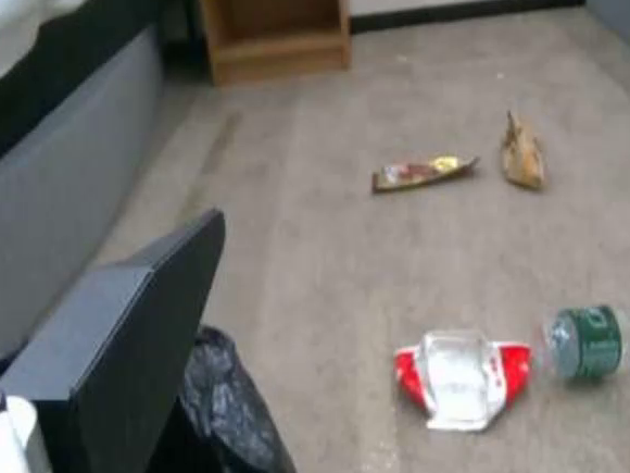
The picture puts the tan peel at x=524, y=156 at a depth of 92 cm.
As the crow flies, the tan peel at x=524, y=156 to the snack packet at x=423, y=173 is 19 cm.
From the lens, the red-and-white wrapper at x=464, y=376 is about 58 cm away.
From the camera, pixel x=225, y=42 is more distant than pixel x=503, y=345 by 103 cm.
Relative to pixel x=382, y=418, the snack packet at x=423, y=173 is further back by 39 cm.
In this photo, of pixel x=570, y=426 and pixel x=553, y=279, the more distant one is pixel x=553, y=279.
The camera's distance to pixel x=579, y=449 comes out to 52 cm.
